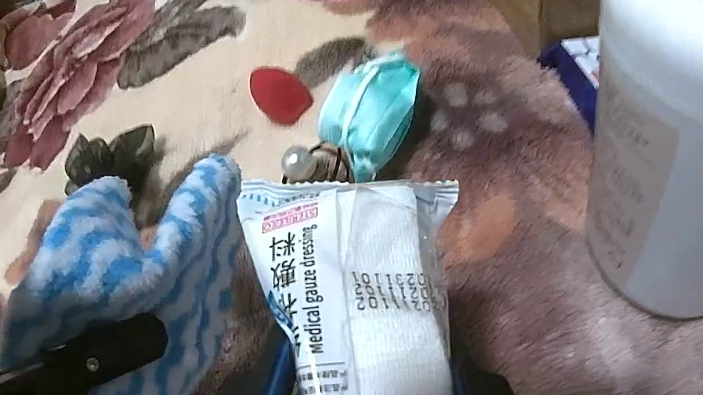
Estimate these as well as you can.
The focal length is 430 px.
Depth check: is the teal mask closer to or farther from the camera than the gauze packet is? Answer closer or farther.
farther

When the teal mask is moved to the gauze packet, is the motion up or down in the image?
down

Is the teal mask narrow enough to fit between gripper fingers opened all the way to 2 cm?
Nope

